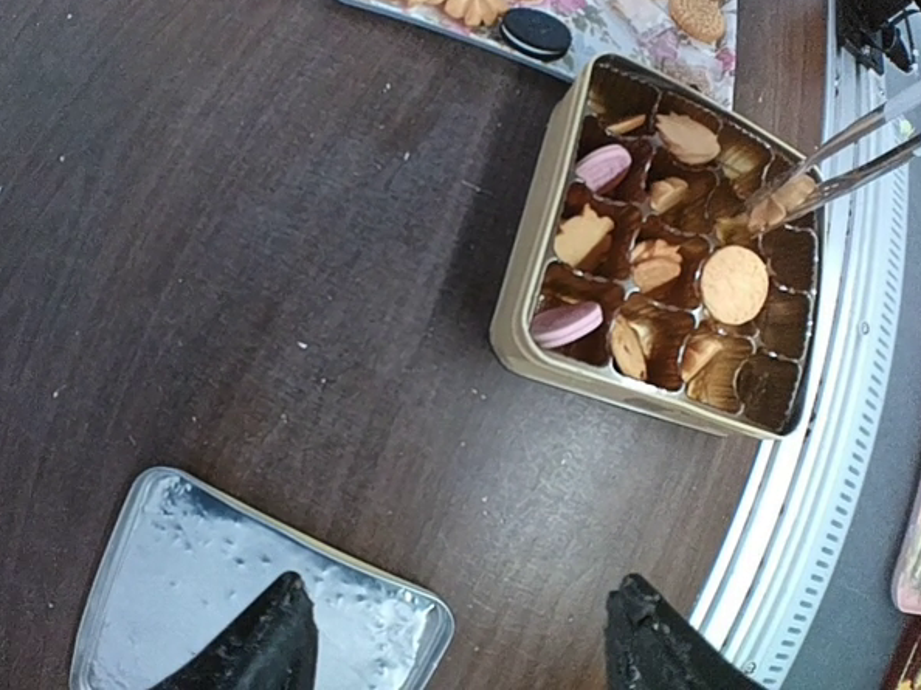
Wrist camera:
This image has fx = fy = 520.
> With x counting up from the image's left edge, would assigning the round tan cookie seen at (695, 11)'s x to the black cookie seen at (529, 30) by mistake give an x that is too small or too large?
too large
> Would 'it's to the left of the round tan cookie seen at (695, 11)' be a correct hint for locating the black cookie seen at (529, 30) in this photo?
yes
